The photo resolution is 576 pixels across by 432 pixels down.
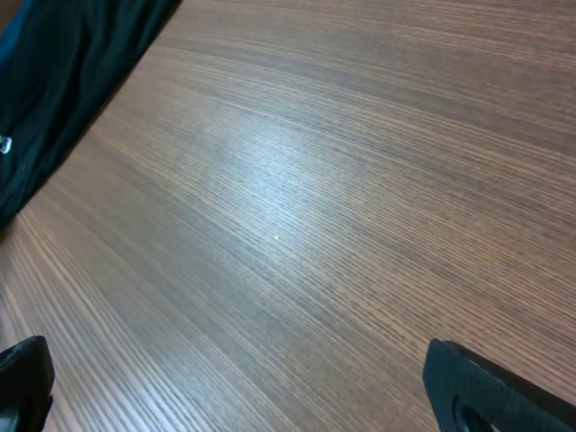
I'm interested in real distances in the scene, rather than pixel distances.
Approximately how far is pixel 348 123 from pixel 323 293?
13.5cm

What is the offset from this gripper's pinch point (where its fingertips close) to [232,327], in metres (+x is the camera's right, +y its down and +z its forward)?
(-0.033, 0.051, 0.203)

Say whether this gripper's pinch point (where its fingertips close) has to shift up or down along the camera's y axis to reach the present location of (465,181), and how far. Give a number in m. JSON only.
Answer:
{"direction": "up", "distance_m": 0.057}

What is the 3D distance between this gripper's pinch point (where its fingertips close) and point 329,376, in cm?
18.3

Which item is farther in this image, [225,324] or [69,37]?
[69,37]

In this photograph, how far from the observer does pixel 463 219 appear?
25.9 centimetres

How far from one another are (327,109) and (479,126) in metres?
0.113

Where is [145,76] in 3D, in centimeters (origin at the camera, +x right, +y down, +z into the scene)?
(-16.8, -16.5, 44.2)

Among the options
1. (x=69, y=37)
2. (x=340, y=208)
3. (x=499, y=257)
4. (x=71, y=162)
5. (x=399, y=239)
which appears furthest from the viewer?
(x=69, y=37)

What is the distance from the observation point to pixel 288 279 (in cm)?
29.2

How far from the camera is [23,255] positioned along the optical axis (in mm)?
433

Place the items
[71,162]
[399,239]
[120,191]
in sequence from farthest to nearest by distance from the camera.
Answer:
1. [71,162]
2. [120,191]
3. [399,239]

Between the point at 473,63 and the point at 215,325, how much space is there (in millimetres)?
272

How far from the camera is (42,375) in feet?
0.278

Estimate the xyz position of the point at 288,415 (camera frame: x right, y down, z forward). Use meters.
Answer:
(0.000, 0.134, 0.261)

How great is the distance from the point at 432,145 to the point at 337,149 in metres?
0.068

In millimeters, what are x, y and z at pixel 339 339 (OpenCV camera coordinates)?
(33, 82, 265)

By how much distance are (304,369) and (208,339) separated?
8.2cm

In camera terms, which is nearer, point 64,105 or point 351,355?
point 351,355

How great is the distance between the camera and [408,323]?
0.826 feet

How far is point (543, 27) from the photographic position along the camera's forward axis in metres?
0.279

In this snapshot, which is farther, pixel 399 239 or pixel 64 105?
pixel 64 105

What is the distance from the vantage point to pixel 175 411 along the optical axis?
0.964 feet

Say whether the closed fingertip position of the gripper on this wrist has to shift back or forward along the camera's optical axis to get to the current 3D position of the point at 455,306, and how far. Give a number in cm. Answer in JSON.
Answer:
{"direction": "forward", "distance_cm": 15.1}

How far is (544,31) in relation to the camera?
10.93 inches

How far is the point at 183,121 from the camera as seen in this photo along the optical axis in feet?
1.284

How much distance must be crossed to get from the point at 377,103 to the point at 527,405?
270 mm
